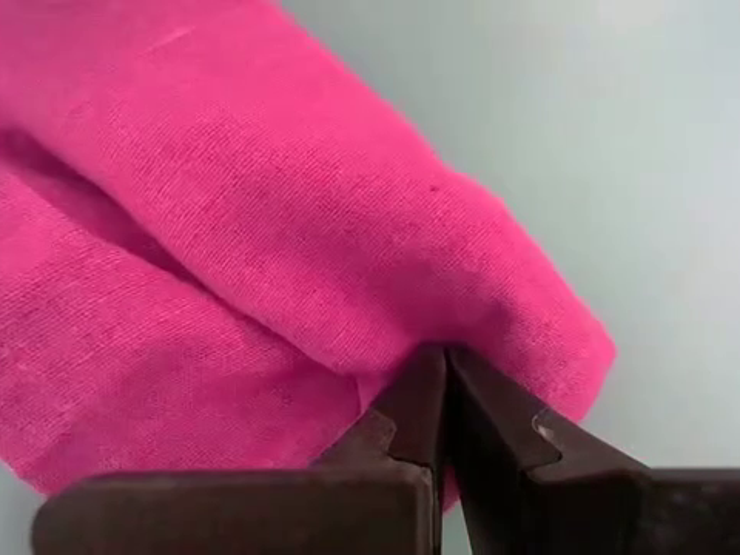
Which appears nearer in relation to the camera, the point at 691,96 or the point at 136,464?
the point at 136,464

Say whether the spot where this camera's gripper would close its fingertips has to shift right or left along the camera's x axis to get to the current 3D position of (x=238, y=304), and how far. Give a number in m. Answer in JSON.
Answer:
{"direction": "left", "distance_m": 0.046}

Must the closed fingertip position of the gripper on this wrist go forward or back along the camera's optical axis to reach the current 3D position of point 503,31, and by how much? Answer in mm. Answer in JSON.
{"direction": "forward", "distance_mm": 43}

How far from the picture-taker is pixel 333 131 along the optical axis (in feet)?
0.399

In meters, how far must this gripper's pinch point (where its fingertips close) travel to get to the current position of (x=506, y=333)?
0.017

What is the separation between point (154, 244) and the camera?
0.119m

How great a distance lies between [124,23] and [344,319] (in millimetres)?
87

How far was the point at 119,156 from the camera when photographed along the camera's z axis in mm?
114

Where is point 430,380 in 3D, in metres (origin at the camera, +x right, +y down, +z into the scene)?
(0.011, 0.018, 0.086)

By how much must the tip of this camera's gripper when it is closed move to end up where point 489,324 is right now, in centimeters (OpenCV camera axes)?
(1.1, -0.9, 0.4)

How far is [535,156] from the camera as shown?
0.459 feet

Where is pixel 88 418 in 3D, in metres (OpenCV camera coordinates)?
(-0.060, 0.030, 0.110)

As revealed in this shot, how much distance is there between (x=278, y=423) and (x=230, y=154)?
0.063m

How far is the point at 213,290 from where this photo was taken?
0.117 meters

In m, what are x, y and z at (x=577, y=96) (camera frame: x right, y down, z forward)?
(0.063, -0.055, 0.148)

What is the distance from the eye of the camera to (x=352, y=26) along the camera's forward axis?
5.61 inches

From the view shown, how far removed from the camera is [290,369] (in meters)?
0.120

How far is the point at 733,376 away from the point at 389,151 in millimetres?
110

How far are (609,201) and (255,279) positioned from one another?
0.328 feet

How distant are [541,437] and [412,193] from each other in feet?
0.219

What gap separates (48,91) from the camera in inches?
4.58

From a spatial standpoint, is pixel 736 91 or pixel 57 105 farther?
pixel 736 91

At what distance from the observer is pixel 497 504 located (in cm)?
6.9

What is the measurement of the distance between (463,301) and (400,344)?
0.018 m
